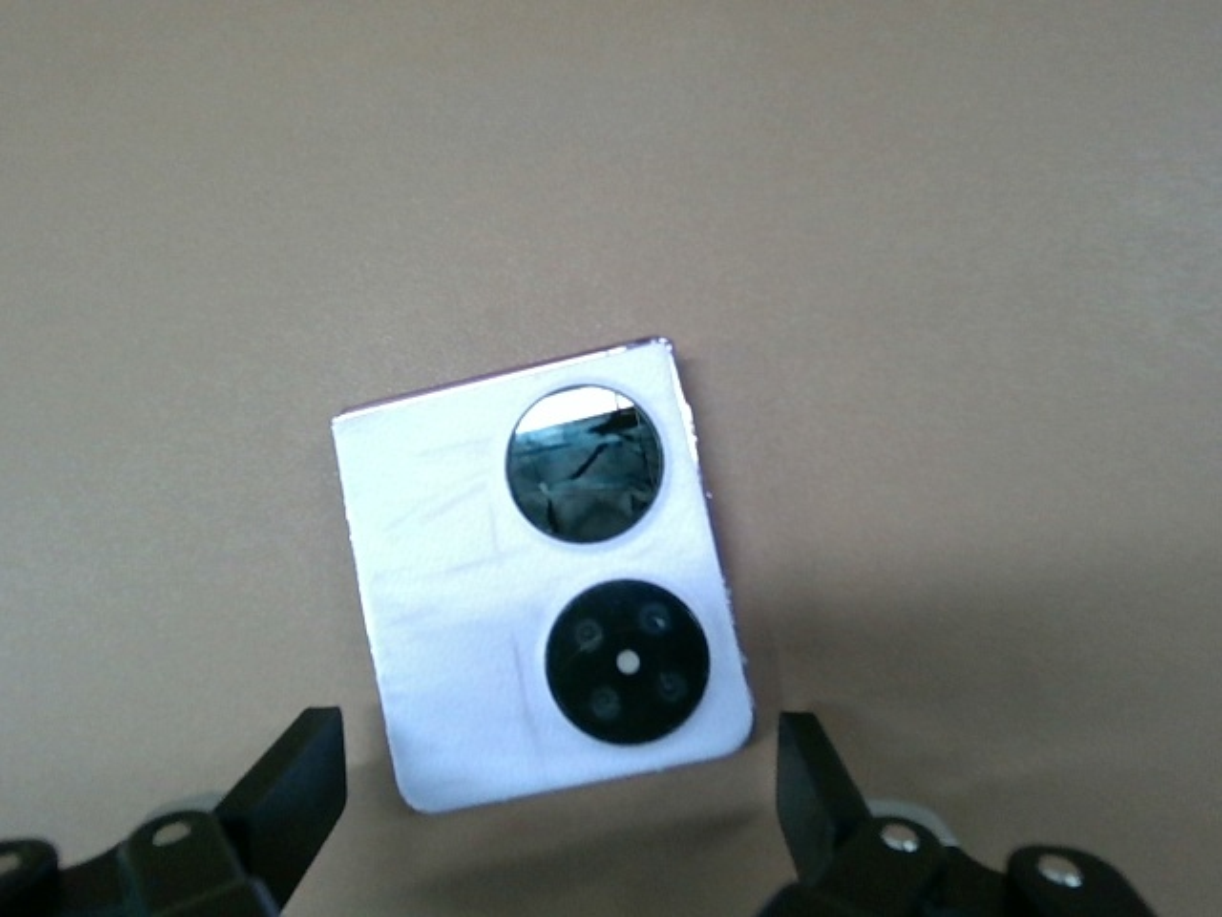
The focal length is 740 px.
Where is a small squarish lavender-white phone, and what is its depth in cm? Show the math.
Pixel: (545, 597)
Edge pixels: (497, 377), (583, 782)
Span in pixels = √((583 − 497)² + (782 − 377)²) = 414 px
Actual span ≈ 8.3 cm
Depth = focal length × actual span ÷ span in pixels = 740 × 8.3 ÷ 414 = 14.8 cm
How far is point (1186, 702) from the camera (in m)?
0.149
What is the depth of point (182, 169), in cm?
18.4
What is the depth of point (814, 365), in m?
0.164
